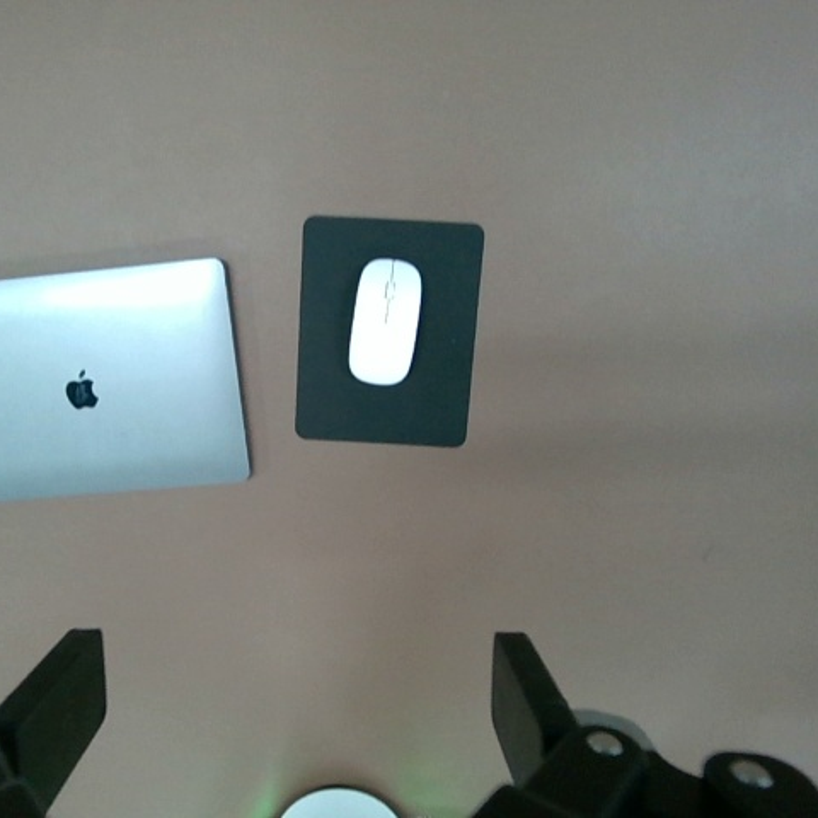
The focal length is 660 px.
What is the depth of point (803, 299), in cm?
60.5
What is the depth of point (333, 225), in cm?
60.0
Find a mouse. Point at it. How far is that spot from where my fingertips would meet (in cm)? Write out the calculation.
Where the fingertips would meet: pixel (297, 666), depth ≈ 16.4 cm
Mouse: pixel (389, 290), depth ≈ 58.8 cm
Forward = object depth - fingertip depth = 58.8 - 16.4 = 42.4 cm
Right of the fingertips ≈ 5.5 cm
Down from the fingertips ≈ -17.4 cm
Total distance = √(forward² + right² + down²) = √(42.4² + 5.5² + (-17.4)²) = 46.2 cm
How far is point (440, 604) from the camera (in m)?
0.677
